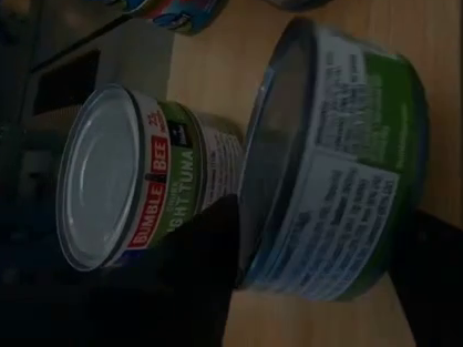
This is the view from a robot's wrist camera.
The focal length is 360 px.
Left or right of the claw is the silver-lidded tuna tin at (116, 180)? In the photo, the silver-lidded tuna tin at (116, 180) is found to the left of the gripper.
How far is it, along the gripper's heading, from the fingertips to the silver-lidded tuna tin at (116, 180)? Moving straight along its axis, the tool tip reaches the level of the silver-lidded tuna tin at (116, 180) after 4.0 cm.
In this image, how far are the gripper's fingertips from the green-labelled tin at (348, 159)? From the fingertips, the distance to the green-labelled tin at (348, 159) comes to 3.5 cm.
